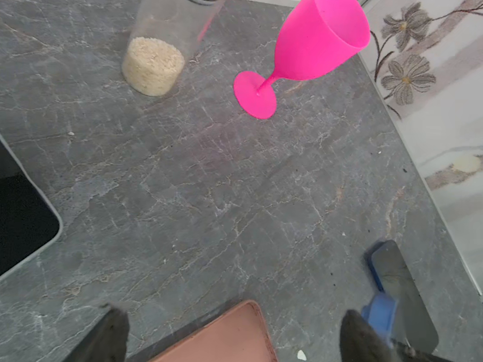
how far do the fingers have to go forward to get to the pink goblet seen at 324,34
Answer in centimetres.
25.2
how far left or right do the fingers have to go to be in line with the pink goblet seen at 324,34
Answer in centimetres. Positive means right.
9.3
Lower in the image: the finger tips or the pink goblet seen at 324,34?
the finger tips
